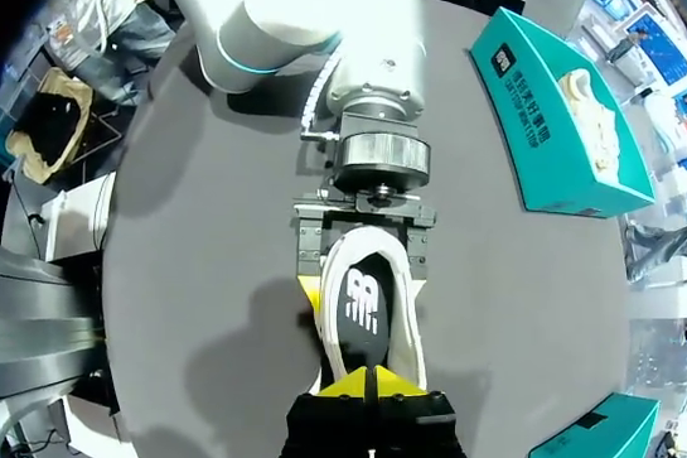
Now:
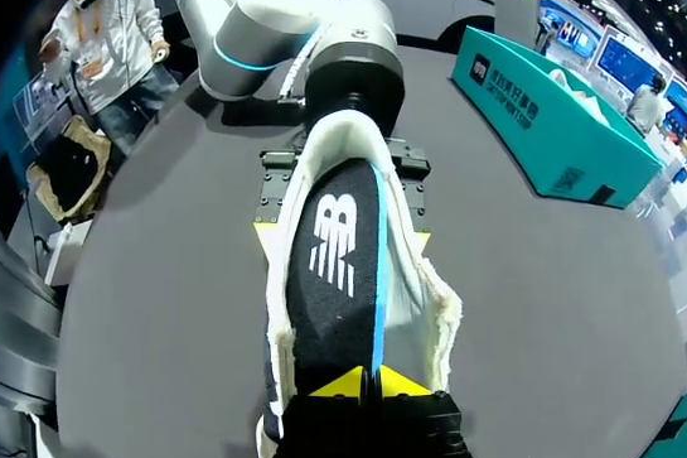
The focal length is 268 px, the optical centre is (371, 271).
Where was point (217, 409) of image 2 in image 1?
[271, 389]
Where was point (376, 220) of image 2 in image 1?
[393, 312]
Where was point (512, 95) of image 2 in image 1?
[529, 107]
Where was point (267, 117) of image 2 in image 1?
[276, 100]
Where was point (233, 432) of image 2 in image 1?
[284, 403]
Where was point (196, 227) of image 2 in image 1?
[226, 242]
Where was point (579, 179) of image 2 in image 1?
[568, 205]
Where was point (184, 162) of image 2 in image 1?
[196, 160]
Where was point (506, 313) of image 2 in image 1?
[471, 320]
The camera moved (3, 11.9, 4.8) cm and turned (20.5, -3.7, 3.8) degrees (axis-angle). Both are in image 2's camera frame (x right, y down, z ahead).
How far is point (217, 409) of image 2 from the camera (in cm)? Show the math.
Match in image 1: (271, 389)
Lens distortion: too large to triangulate
Depth ≈ 15.3 cm
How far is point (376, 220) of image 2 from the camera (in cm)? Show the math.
Match in image 1: (393, 312)
Lens distortion: small
Without the rotation = (393, 312) rotated by (-20.5, 3.7, -3.8) degrees = (421, 419)
Disparity in y = 419 − 220 = 199 px
Pixels from centre = 419 − 271 = 148 px
Depth = (focal length × move down − pixels from centre × move ahead) / disparity = (268 × 11.9 − 148 × 4.8) / 199 = (3189.2 − 710.4) / 199 = 2478.8 / 199 = 12.5 cm
